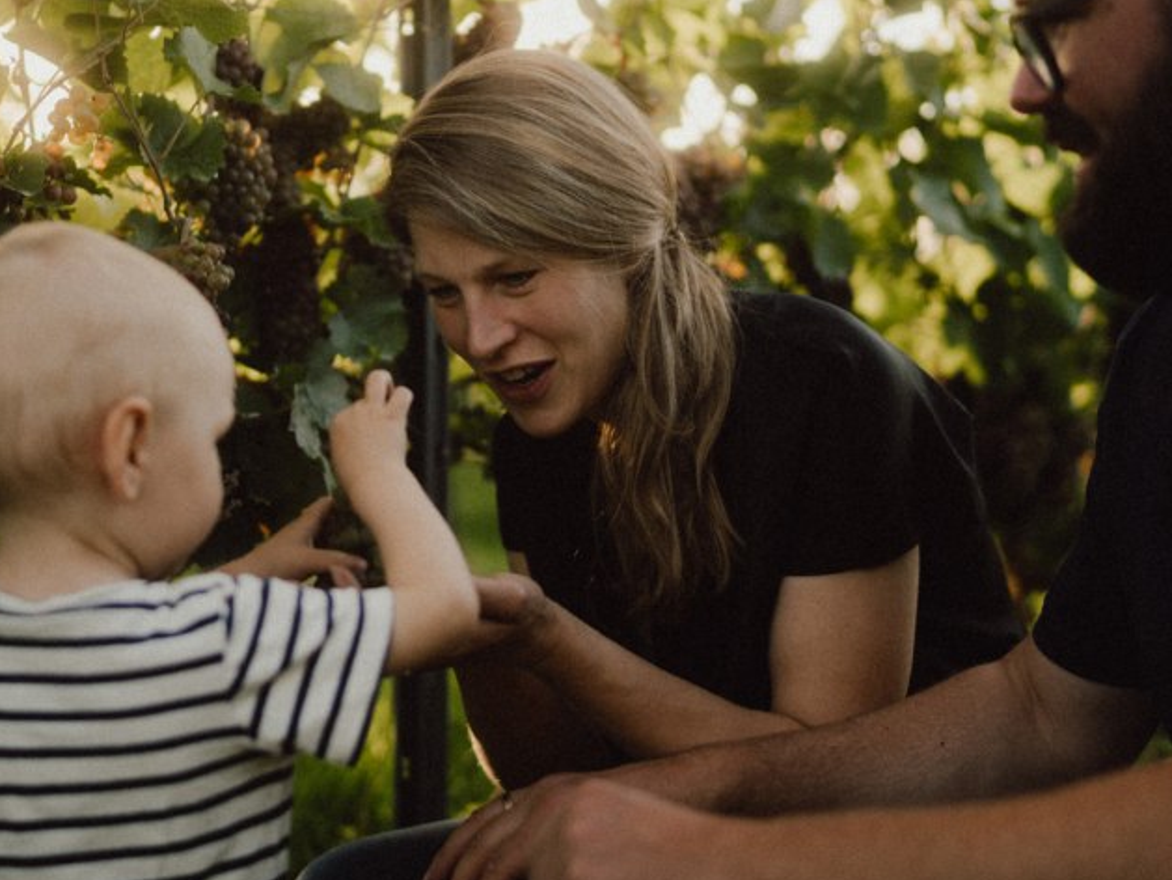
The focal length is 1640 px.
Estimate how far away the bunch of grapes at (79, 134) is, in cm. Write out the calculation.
Endpoints: (81, 88), (81, 166)
Physical size ≈ 10.7 cm
Apparent size = 166 - 88 = 78 px
Distance from the camera = focal length · physical size / apparent size = 1640 · 10.7 / 78 = 225.0 cm
